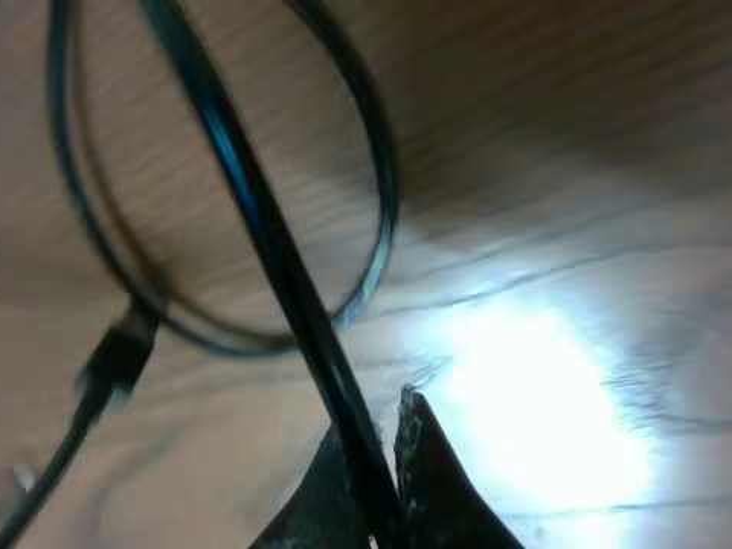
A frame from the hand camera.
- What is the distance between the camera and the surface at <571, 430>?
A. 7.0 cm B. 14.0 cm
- B
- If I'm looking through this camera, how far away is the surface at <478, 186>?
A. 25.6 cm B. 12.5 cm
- B
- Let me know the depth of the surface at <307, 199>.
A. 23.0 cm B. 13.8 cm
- B
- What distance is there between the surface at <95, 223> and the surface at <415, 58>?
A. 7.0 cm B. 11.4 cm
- B
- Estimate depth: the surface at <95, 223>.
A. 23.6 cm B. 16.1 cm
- B
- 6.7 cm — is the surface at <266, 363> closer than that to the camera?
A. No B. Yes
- A
